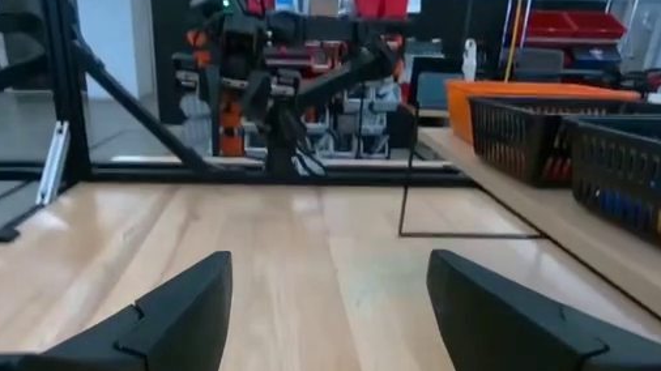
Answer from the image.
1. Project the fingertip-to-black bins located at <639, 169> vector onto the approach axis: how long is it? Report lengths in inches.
4.3
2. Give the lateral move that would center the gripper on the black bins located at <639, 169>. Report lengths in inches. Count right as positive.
6.6
